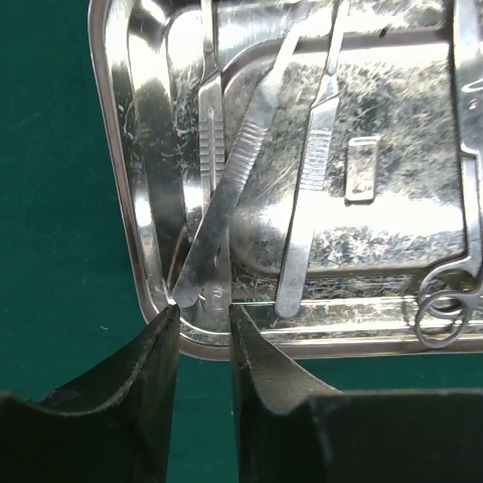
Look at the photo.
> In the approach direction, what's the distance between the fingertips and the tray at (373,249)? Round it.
about 1 in
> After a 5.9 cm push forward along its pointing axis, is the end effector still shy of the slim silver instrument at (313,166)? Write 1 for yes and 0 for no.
0
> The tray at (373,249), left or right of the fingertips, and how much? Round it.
right: 3 in
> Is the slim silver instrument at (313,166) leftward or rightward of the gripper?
right
